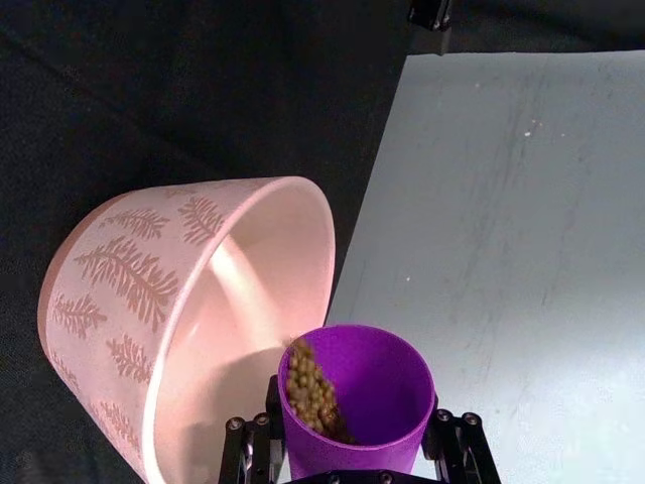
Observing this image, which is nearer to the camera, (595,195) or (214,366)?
(214,366)

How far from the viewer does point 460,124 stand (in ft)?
2.521

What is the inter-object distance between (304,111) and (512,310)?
21.81 inches

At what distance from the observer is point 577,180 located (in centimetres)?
68.8

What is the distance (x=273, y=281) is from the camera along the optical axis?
22.9cm

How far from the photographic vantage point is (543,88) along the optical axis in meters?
0.732

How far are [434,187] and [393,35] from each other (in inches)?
14.63

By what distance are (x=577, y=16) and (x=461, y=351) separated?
0.585m

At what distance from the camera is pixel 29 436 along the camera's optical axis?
0.166 meters

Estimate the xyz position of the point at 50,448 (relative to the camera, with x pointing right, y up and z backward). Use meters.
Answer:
(-0.122, -0.092, -0.177)

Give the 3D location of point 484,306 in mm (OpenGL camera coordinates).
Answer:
(287, -112, -699)

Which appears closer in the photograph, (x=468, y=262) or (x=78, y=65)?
(x=78, y=65)

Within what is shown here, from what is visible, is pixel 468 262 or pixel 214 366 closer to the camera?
pixel 214 366

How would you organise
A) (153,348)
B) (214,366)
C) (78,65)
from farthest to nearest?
(214,366), (78,65), (153,348)

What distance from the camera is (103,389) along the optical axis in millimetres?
123

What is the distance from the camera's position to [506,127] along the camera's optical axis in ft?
2.427

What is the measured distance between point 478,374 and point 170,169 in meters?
0.653

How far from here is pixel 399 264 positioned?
75.9 centimetres

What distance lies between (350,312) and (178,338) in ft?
1.896

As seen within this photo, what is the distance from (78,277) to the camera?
14.0cm

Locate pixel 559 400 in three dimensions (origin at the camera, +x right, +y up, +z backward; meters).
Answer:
(0.388, -0.258, -0.640)

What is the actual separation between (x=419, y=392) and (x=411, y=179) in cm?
67.0

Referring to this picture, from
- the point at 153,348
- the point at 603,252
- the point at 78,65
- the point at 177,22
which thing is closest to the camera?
the point at 153,348
